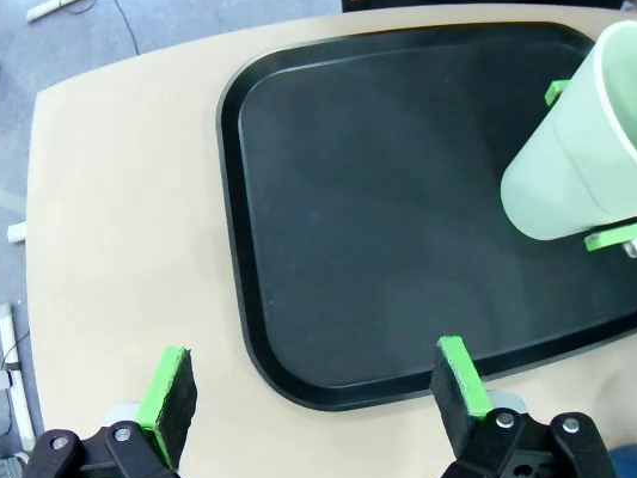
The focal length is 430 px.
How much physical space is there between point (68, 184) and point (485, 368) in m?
0.350

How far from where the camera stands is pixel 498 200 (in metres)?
0.294

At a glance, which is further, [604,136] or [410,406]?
[410,406]

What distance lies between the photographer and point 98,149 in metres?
0.320

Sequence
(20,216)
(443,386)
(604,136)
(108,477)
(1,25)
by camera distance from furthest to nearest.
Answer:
(1,25)
(20,216)
(604,136)
(443,386)
(108,477)

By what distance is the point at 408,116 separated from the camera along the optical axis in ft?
1.010

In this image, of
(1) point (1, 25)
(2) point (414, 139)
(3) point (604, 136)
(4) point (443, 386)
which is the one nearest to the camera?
(4) point (443, 386)

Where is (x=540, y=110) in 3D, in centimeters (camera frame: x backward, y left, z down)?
(-30.5, -17.8, -10.2)

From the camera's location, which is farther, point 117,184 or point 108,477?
point 117,184

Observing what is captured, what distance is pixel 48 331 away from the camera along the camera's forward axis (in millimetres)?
297

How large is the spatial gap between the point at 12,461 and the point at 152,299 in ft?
4.363

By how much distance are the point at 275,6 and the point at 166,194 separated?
4.120 feet

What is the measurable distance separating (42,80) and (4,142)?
0.282 metres

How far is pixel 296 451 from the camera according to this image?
0.903ft

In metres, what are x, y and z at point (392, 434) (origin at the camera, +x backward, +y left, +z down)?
(-0.274, -0.051, 0.134)

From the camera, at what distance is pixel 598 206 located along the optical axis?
0.184 m

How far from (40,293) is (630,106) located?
17.08 inches

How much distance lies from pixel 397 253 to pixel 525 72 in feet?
0.622

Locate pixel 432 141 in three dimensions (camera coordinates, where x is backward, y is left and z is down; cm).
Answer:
(-30.4, -8.3, -7.1)

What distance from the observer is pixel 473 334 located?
0.916 feet

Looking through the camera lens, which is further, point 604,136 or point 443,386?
point 604,136

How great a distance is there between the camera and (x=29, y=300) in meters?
0.302

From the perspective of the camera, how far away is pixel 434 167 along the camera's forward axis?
30.0 cm
